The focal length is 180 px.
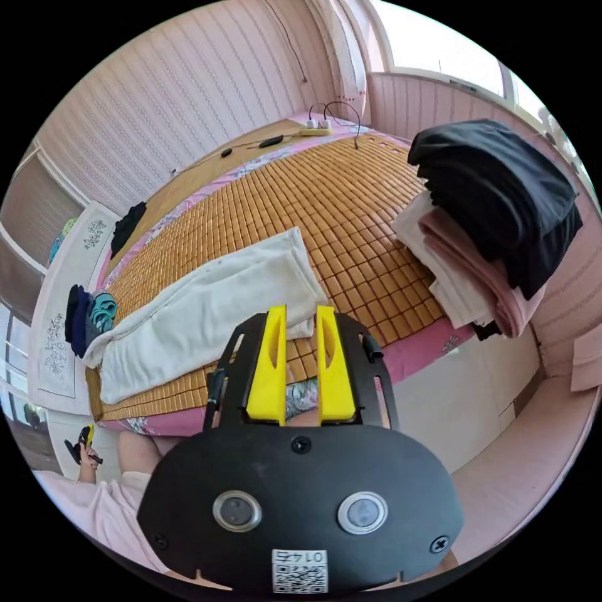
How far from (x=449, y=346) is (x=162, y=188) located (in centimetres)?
233.4

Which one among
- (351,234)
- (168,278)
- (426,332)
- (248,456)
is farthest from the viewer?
(168,278)

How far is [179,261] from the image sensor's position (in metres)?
0.548

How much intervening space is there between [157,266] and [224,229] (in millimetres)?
370

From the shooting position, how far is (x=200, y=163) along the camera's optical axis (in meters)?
1.080

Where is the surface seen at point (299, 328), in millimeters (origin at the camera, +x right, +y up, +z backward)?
(-5, -39, -322)

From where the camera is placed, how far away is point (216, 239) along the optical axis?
522 millimetres

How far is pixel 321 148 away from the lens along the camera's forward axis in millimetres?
615

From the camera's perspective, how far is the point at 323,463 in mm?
39

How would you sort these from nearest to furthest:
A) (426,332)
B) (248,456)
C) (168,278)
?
1. (248,456)
2. (426,332)
3. (168,278)

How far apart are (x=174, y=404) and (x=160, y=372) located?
95mm

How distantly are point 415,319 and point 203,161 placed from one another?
186.2 centimetres

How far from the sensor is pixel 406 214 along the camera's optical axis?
293mm

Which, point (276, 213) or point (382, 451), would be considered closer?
point (382, 451)

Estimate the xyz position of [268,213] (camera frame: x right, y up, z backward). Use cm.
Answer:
(-10.4, 28.8, -49.7)

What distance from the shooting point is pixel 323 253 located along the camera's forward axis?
38.6 cm

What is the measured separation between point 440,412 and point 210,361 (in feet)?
3.192

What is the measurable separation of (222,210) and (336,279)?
1.805ft

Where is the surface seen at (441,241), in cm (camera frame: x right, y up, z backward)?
(22.1, 10.4, -21.7)

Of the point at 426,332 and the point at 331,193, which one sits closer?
the point at 426,332

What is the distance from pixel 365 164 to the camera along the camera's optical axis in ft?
1.612

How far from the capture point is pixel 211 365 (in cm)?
35.1

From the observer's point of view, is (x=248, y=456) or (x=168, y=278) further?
(x=168, y=278)
